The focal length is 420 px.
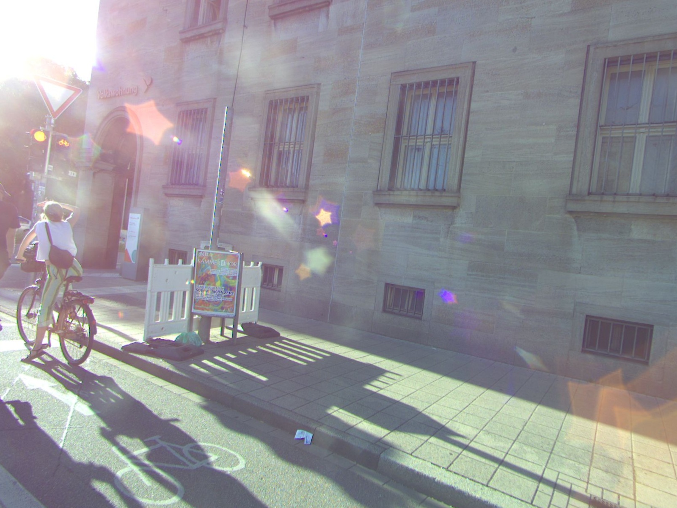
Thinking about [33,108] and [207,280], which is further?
[33,108]

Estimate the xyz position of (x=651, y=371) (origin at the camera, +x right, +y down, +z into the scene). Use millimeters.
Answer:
(4167, 1506, 5250)

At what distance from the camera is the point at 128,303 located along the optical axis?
8.81 meters

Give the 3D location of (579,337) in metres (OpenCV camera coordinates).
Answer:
(3.49, 1.17, 5.81)

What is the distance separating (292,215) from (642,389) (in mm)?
6849

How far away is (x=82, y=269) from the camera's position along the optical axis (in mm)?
5150

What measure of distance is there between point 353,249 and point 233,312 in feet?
9.83

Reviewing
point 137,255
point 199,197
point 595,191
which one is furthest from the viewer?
point 137,255

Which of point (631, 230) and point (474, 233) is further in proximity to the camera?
point (474, 233)

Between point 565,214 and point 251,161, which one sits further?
point 251,161

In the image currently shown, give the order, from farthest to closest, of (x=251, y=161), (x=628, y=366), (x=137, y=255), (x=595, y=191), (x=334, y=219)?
(x=137, y=255) → (x=251, y=161) → (x=334, y=219) → (x=595, y=191) → (x=628, y=366)

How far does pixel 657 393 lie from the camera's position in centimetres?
521

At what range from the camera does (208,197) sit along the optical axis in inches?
424

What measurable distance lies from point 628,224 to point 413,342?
373cm

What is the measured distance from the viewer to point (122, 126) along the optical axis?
14122 millimetres

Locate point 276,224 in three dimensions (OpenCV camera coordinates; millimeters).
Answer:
(-1373, -624, 9412)

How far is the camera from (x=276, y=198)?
933 cm

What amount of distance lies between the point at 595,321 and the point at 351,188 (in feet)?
15.8

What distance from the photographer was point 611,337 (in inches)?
226

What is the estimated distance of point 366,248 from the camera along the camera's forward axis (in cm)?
802

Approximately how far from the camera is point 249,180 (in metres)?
9.99

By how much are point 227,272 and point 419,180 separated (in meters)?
3.95

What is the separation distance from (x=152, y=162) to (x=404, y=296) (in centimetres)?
858
